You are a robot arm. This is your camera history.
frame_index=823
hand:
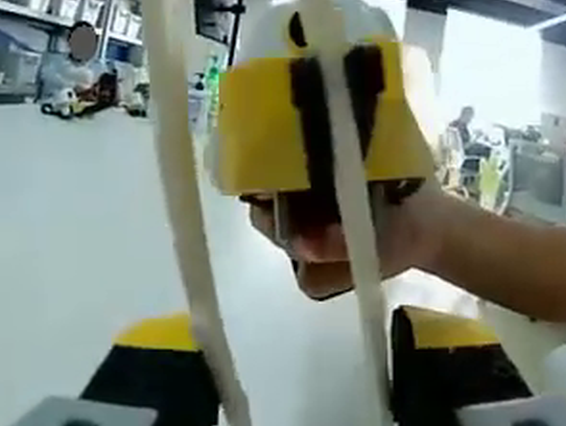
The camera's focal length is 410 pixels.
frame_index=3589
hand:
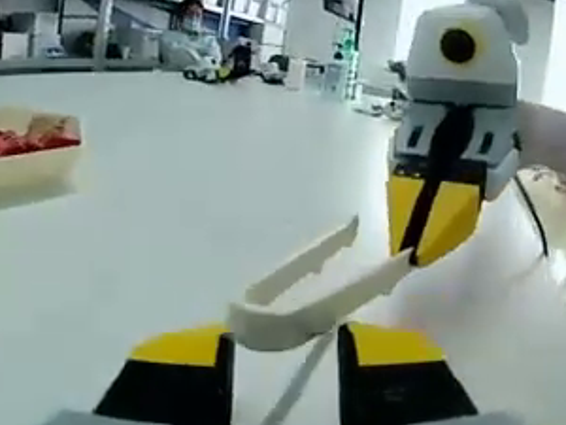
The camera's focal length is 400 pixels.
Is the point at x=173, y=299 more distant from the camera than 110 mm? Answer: yes
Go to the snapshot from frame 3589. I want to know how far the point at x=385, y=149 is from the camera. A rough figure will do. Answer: 639 mm, roughly.
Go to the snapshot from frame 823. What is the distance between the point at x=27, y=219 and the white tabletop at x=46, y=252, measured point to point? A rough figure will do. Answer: Best guess: 83 mm.
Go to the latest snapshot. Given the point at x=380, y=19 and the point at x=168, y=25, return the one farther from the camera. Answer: The point at x=380, y=19 is further.
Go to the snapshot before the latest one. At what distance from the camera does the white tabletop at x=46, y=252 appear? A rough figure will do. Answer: 335 mm or so.
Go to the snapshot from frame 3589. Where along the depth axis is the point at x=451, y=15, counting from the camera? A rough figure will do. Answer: I'd say 205 mm.
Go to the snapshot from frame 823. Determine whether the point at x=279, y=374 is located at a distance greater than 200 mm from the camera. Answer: yes
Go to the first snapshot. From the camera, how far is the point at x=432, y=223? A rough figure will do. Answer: It's about 245 mm away.
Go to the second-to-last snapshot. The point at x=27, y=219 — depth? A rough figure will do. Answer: 386 mm from the camera.
